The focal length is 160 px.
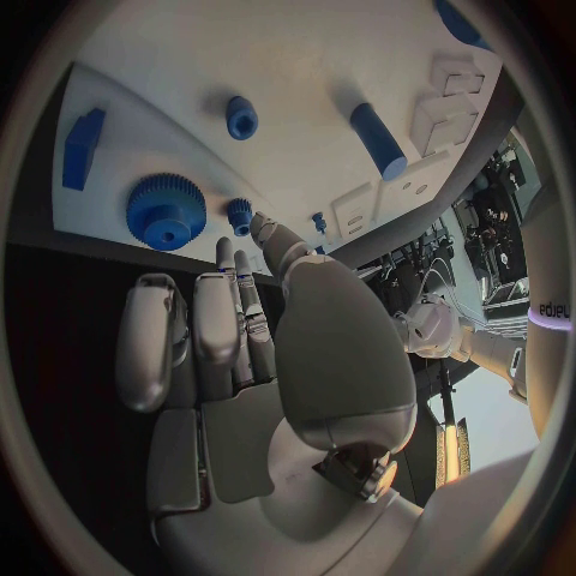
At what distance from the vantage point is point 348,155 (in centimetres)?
11.3

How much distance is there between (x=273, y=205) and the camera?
15.1 centimetres

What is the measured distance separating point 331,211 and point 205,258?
0.549ft

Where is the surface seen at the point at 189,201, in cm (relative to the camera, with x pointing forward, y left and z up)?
(9.4, 6.4, 4.7)

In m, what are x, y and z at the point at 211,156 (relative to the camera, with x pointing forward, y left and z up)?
(0.083, 0.045, 0.066)

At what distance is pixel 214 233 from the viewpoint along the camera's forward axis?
155mm

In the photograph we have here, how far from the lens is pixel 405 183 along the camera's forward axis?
0.16 meters

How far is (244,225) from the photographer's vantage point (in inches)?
5.06

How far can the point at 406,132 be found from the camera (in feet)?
0.31

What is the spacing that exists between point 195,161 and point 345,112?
99 millimetres

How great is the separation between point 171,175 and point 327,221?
0.19 metres

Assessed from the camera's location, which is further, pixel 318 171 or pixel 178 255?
pixel 178 255

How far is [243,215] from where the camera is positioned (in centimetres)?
12.7

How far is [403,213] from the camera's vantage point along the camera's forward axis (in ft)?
0.84

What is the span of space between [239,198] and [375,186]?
0.16 metres

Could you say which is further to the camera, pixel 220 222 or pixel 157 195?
pixel 220 222

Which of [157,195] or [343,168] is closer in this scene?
[157,195]

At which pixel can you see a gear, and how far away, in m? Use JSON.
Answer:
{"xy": [165, 213], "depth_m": 0.086}
